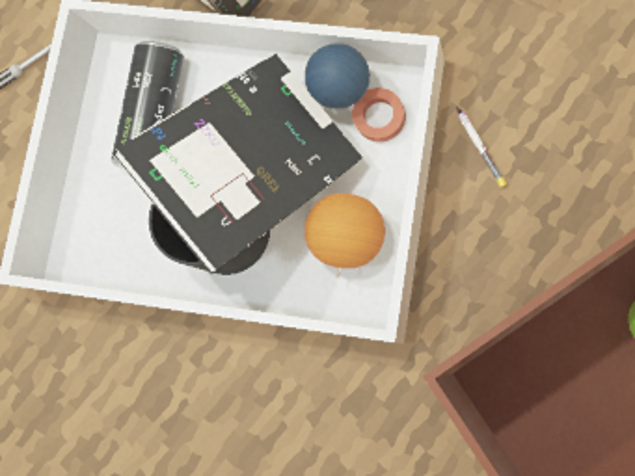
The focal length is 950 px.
1. Distance of the spot at [390, 19] from the lens? Give it in inches. A rough figure will do.
40 in.
2. How far from the screwdriver seen at [4, 77] is the spot at [142, 93]? Give it in inches. A rough figure will do.
7 in.
3. Find the distance between the spot at [278, 108] and the spot at [164, 21]. Give it in inches. A rough figure will do.
6 in.
4. Depth reading at the screwdriver seen at [4, 77]? Give it in inches. A rough figure will do.
42 in.
